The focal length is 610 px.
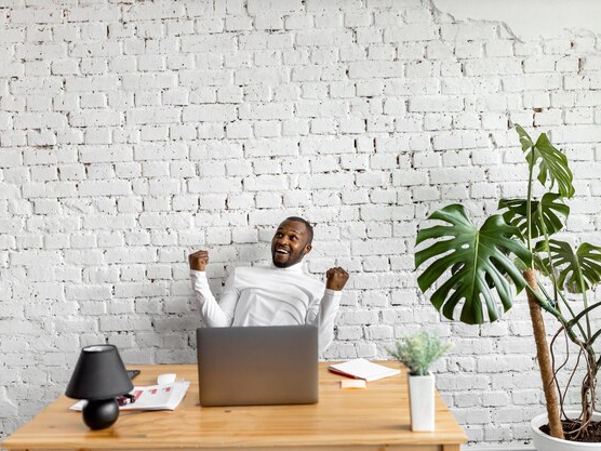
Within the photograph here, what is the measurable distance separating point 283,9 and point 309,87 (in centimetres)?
38

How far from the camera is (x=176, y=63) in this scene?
2889 mm

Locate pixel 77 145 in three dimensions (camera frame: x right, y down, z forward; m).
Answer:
(-1.06, -0.38, 2.91)

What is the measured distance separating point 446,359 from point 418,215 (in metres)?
0.70

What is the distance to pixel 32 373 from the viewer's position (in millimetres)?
2941

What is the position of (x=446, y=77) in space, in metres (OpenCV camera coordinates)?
(0.68, -0.69, 2.88)

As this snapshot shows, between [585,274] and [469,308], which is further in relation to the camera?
[585,274]

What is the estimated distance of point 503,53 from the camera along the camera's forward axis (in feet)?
9.41

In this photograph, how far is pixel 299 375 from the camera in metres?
1.96

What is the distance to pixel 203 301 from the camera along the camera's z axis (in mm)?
2697

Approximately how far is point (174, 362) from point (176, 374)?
58 cm

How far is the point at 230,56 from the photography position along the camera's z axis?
2.89 meters

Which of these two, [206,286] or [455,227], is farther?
[206,286]

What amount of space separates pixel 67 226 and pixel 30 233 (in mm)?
179

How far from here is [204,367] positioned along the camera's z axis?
195cm

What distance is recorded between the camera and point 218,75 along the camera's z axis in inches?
114

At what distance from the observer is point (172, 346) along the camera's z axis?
2.95 metres

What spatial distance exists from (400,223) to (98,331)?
1532 millimetres

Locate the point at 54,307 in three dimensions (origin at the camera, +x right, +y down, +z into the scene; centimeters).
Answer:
(-118, 39, 293)

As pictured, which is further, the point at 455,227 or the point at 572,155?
the point at 572,155

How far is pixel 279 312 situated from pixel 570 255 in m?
1.27
